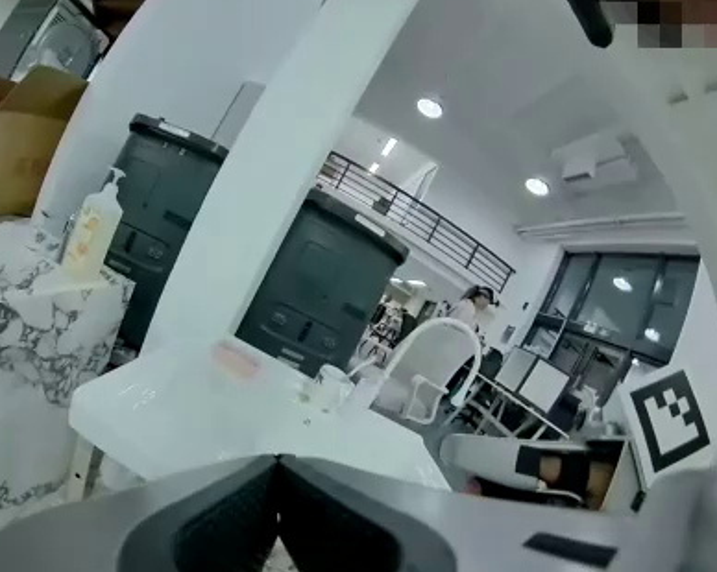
(1) Camera distance of pixel (x=457, y=165)?
Solution: 6.53 meters
(2) Depth reading at pixel (x=481, y=178)?
Solution: 6.60 meters
(3) So how far away from us is pixel (x=170, y=85) in this picture?
Solution: 1.09 meters
(4) nearer the camera? pixel (x=93, y=181) or pixel (x=457, y=355)
Solution: pixel (x=93, y=181)
(5) Pixel (x=481, y=178) and pixel (x=97, y=117): distance?
Solution: 7.27 meters
(6) Depth comparison between pixel (x=97, y=117) and pixel (x=448, y=185): which is farther?
Solution: pixel (x=448, y=185)
(7) How far are pixel (x=457, y=355) and pixel (x=170, y=85) from each other?
Solution: 2.10 meters
(8) Determine the distance from pixel (x=448, y=185) to pixel (x=93, y=181).
Solution: 6.96 meters
